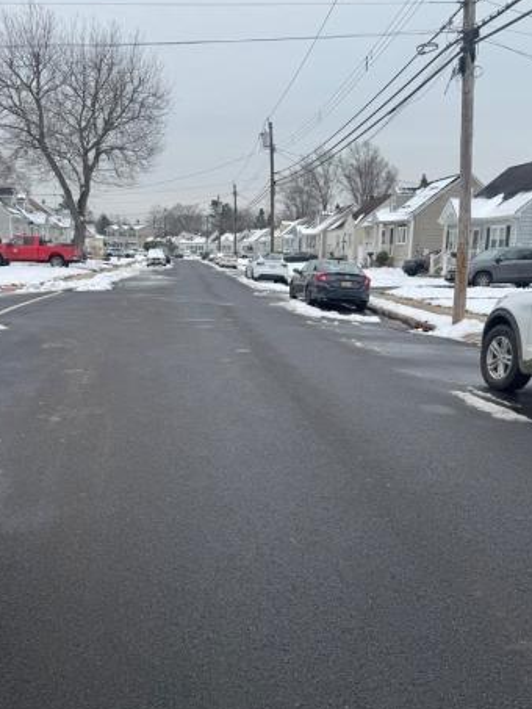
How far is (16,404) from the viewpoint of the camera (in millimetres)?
7603

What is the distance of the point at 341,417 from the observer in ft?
23.6

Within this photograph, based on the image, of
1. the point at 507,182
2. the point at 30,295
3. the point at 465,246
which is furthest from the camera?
the point at 507,182

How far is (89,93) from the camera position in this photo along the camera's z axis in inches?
1941

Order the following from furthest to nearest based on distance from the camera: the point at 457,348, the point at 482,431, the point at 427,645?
the point at 457,348, the point at 482,431, the point at 427,645

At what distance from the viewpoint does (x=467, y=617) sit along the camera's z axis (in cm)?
324

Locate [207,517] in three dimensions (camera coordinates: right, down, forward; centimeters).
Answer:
(-36, 100, 440)

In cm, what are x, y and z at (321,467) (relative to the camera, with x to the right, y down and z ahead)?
(42, 86, 546)

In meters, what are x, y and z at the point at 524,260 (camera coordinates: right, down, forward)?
(10.99, -3.96, 31.04)

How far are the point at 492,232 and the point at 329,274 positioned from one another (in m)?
23.5

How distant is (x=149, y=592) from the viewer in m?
3.44

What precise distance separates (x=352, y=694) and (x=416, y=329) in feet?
49.0

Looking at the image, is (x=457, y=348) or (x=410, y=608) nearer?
(x=410, y=608)

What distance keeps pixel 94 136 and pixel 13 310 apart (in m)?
35.0

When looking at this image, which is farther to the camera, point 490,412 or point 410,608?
point 490,412

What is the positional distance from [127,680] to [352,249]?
67.2 metres

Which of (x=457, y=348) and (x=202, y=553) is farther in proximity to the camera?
(x=457, y=348)

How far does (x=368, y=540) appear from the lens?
406 cm

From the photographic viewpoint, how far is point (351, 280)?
2097 cm

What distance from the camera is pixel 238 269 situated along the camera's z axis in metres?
66.5

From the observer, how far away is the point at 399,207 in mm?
56492

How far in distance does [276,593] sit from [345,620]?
15.4 inches

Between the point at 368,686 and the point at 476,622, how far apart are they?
0.73 m
